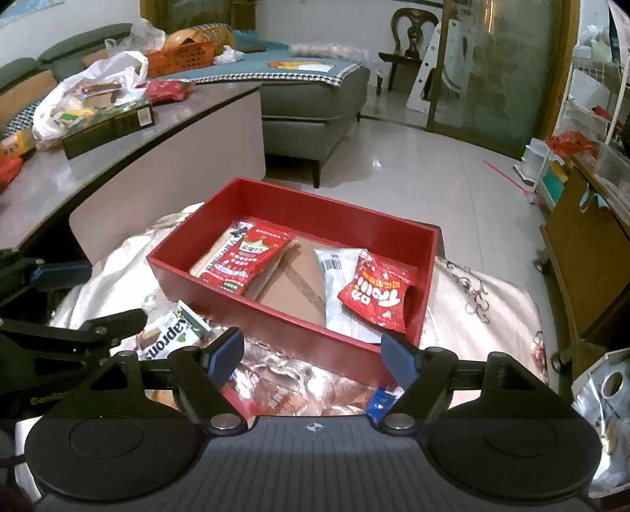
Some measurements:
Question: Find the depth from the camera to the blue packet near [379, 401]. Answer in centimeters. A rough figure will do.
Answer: approx. 25 centimeters

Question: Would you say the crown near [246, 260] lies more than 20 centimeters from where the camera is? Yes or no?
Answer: yes

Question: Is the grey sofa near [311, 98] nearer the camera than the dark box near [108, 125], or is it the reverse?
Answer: the dark box

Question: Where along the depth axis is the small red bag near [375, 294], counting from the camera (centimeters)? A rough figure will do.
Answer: approx. 31 centimeters

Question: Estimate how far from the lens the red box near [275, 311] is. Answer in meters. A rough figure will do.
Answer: approx. 0.24 meters

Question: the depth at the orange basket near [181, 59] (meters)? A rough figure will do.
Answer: approx. 0.84 meters

